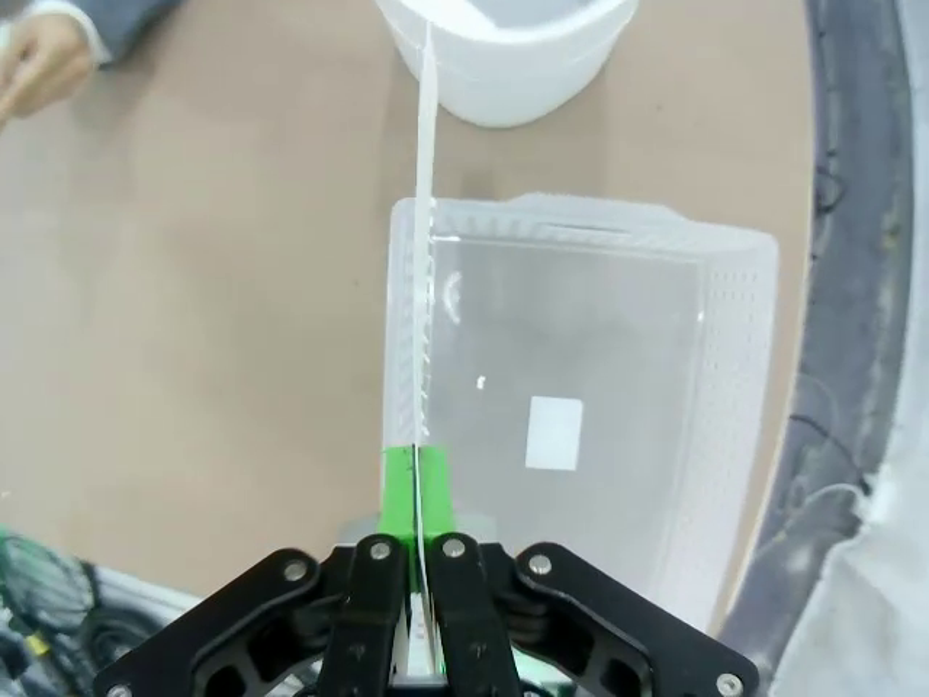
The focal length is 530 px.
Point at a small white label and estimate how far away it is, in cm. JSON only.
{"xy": [552, 431], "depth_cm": 34.8}
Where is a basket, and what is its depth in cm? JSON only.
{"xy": [726, 363], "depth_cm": 30.1}
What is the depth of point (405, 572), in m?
0.102
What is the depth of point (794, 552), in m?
1.278
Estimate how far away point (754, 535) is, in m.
0.358
